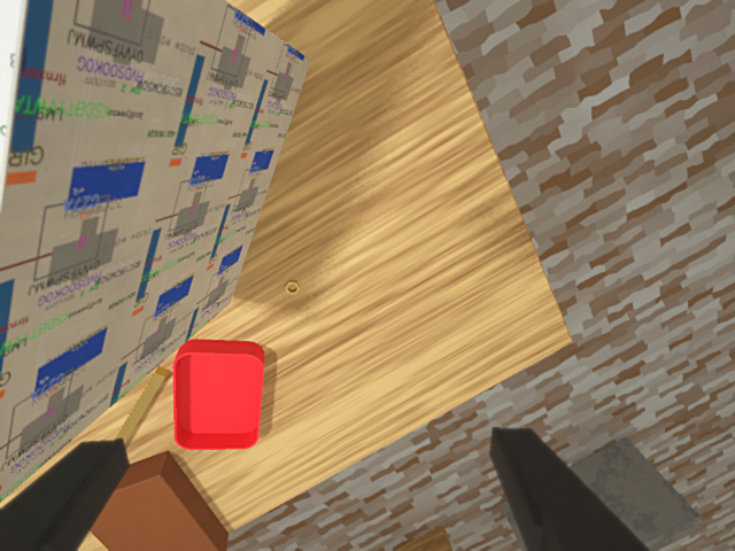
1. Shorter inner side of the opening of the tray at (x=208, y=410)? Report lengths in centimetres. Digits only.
6
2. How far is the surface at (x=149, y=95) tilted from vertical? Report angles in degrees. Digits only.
18
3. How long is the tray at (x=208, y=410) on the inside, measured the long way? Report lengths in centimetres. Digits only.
9
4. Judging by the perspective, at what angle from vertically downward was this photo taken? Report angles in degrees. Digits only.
26
